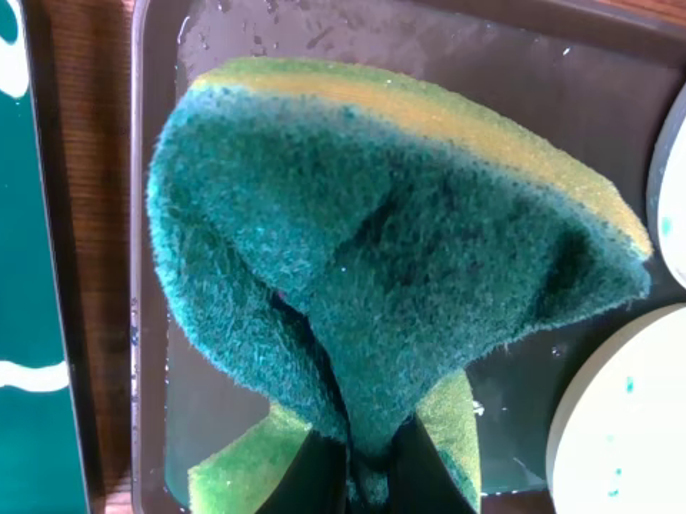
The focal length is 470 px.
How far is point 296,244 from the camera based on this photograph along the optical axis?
0.070 m

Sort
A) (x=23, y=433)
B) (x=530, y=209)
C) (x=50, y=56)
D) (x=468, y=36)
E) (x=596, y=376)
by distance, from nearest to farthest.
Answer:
(x=530, y=209)
(x=50, y=56)
(x=468, y=36)
(x=23, y=433)
(x=596, y=376)

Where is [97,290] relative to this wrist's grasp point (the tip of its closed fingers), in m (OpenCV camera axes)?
(-0.109, -0.020, 0.109)

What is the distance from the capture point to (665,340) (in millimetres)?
263

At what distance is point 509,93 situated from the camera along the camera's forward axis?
0.209 metres

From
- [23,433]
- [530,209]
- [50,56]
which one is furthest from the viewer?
[23,433]

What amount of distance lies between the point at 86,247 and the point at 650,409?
1.099 ft

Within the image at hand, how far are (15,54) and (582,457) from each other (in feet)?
1.133

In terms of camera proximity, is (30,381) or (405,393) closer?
(405,393)

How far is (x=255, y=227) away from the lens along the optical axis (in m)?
0.070

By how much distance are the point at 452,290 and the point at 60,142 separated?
0.174 m

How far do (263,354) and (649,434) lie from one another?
32.5cm

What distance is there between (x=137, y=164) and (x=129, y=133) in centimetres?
1.5

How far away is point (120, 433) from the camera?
0.228 m

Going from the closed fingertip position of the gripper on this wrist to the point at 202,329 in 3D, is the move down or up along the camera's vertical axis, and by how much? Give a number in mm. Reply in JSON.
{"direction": "up", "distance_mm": 23}

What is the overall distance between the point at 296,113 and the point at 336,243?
20 millimetres

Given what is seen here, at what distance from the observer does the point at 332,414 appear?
0.252 ft

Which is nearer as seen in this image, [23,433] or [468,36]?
[468,36]

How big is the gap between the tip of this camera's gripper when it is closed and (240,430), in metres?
0.168

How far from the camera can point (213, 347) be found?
0.246 feet

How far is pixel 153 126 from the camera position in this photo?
18.3 cm

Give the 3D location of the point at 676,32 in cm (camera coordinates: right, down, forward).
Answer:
(15.4, -10.4, 20.4)

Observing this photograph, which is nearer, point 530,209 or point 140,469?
point 530,209

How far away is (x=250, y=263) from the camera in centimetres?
7.3

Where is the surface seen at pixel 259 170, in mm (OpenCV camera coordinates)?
(-11, -12, 65)

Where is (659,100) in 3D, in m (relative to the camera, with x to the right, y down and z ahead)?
(0.161, -0.080, 0.225)

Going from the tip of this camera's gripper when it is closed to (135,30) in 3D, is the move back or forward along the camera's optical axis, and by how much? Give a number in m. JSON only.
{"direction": "forward", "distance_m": 0.071}
